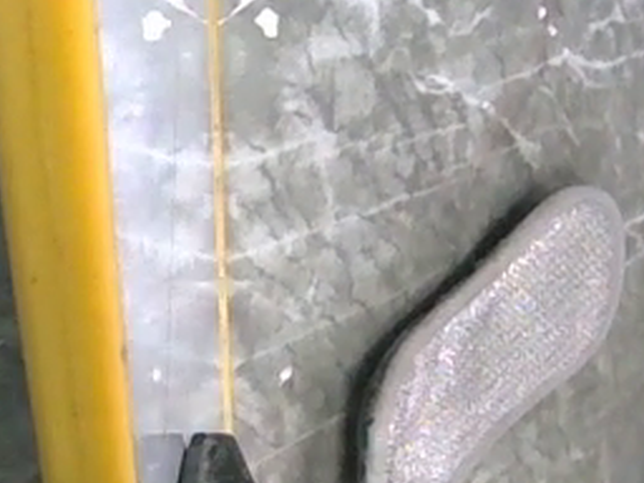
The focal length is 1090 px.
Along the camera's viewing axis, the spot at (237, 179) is 29 centimetres out.
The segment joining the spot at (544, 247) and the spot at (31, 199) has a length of 33 centimetres.
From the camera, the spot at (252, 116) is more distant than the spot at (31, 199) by 22 centimetres.
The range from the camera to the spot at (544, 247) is 38 centimetres.
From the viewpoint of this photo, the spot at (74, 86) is 6 centimetres away.
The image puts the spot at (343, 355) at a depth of 36 centimetres.
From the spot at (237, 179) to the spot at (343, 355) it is 9 centimetres.
